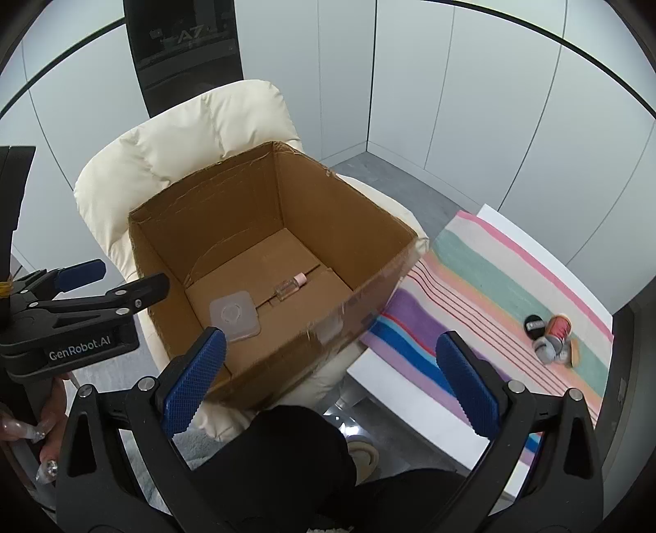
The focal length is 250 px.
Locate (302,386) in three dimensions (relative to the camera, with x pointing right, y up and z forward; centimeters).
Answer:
(-4.3, -21.0, 38.0)

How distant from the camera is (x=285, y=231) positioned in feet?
1.81

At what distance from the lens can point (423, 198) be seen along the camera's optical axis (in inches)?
49.53

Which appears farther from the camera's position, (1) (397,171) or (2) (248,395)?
(1) (397,171)

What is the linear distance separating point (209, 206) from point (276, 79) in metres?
0.77

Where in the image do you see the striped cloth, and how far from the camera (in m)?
(472, 279), 0.433 m

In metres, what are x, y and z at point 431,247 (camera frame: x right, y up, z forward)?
(0.195, 0.023, 0.457)

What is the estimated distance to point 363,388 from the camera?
334 mm

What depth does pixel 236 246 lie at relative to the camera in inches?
19.77

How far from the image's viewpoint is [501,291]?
415 millimetres

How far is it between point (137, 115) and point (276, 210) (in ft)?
2.10

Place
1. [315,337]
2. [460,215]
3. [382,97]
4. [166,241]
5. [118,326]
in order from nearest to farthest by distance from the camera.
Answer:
[118,326] < [315,337] < [166,241] < [460,215] < [382,97]

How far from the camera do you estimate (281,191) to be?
47.1 centimetres

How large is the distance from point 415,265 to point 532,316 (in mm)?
274

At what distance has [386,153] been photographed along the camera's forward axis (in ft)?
4.69

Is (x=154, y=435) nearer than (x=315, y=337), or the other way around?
(x=154, y=435)

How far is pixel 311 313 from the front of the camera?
1.435ft

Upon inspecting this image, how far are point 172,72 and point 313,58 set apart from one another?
606mm
